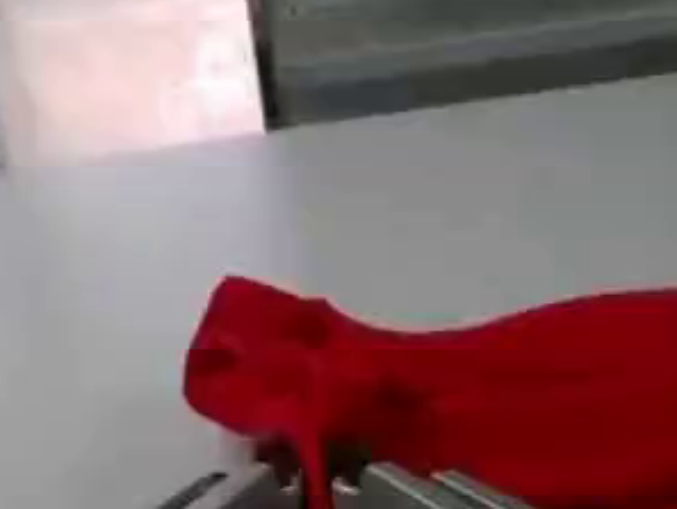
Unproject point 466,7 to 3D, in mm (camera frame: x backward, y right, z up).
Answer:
(-1302, 211, 415)

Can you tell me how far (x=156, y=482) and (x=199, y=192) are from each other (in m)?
0.28

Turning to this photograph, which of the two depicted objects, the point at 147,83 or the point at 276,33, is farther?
the point at 147,83

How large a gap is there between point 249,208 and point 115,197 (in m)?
0.11

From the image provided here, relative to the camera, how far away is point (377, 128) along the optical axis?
578mm

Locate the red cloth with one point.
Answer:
[320,437]

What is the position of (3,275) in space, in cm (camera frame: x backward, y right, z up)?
(-41.6, -19.4, -1.2)

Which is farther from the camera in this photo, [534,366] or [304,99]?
[304,99]

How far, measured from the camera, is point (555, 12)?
3.913 feet

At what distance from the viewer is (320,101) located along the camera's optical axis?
147.1cm

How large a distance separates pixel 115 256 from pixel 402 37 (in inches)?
32.94

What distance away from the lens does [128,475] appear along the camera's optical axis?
256 mm

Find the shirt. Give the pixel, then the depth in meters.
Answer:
(671, 409), 0.241 meters

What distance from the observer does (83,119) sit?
168.8 cm

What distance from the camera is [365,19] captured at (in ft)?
4.30

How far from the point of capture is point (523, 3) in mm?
1282

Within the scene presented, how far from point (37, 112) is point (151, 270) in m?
1.45

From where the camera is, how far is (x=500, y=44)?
111.5 centimetres

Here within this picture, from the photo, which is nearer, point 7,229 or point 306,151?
point 7,229
